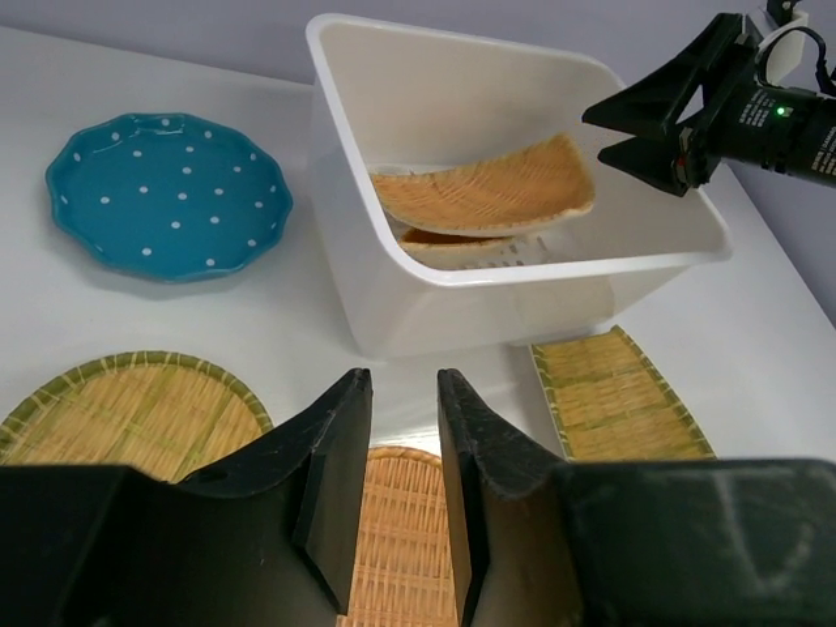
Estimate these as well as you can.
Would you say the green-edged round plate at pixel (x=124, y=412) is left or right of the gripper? left
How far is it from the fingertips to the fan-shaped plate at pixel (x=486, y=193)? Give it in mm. 389
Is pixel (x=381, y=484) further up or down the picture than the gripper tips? down
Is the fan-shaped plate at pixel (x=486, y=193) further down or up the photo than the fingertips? up
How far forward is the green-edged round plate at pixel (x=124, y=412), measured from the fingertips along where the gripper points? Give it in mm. 91
